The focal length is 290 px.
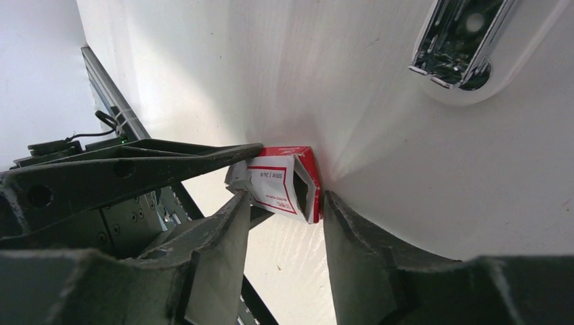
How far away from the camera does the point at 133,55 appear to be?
34.1cm

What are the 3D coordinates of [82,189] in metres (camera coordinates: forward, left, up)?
(0.113, 0.081, -0.010)

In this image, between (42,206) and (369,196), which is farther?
(369,196)

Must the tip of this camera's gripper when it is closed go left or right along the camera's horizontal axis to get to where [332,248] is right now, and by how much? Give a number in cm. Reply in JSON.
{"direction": "right", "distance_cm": 1.9}

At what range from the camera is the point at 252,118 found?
0.605ft

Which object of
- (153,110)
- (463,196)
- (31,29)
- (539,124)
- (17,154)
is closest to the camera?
(539,124)

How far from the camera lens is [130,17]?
0.31m

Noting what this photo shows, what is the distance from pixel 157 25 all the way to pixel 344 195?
0.23m

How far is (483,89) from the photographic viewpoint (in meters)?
0.08

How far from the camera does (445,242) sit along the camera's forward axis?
0.355 feet

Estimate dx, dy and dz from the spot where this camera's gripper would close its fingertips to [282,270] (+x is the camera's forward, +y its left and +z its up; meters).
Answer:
(0.069, 0.003, -0.064)

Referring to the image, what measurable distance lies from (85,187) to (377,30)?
12.6 centimetres

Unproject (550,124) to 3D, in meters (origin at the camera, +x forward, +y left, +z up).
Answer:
(0.075, -0.068, 0.010)

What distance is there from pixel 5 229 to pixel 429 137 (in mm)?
144

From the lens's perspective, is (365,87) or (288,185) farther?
(288,185)

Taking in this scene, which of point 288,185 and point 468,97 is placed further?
point 288,185

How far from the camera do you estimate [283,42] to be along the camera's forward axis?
0.466 feet

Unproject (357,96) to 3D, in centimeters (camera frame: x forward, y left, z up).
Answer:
(11.9, -2.7, 2.7)

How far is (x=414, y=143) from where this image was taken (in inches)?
4.15

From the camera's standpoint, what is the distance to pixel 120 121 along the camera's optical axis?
481 millimetres

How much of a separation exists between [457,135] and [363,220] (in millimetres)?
42

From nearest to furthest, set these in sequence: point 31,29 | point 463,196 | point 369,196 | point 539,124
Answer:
point 539,124 < point 463,196 < point 369,196 < point 31,29

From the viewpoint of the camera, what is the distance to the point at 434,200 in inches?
4.19

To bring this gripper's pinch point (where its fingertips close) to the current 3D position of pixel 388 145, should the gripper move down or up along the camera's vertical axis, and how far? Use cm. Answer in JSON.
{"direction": "up", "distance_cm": 2.4}

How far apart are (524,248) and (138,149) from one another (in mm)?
177

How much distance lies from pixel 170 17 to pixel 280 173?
0.574 ft

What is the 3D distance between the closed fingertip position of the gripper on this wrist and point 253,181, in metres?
0.03
